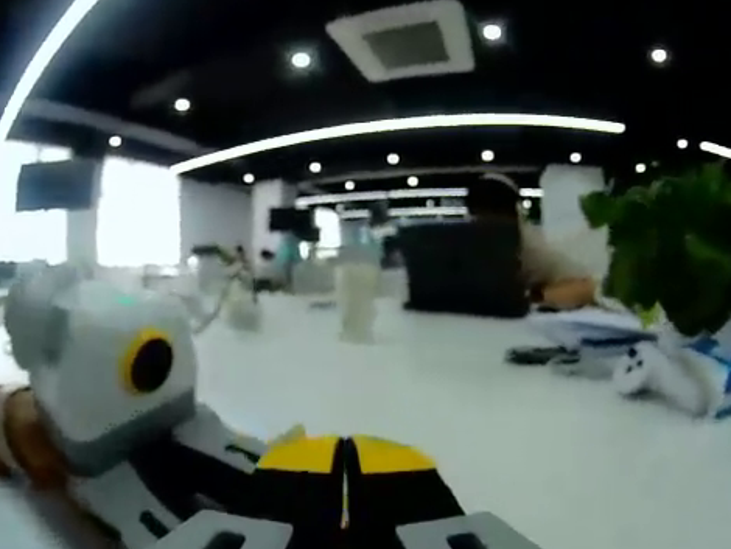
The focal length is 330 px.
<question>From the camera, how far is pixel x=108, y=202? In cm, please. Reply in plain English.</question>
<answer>From the viewpoint of this photo, pixel x=108, y=202 is 376.4 cm away.</answer>
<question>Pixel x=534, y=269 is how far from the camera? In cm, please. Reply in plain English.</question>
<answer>Pixel x=534, y=269 lies at roughly 106.8 cm from the camera.</answer>
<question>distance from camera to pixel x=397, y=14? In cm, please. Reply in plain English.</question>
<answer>From the viewpoint of this photo, pixel x=397, y=14 is 186.6 cm away.</answer>
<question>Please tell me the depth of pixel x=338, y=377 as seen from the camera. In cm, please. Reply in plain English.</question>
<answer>The estimated depth of pixel x=338, y=377 from the camera is 38.3 cm.</answer>
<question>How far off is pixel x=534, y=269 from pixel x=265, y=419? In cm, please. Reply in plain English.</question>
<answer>The vector from pixel x=265, y=419 to pixel x=534, y=269 has a length of 106.7 cm.</answer>
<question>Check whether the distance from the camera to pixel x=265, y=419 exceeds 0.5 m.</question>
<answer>no</answer>
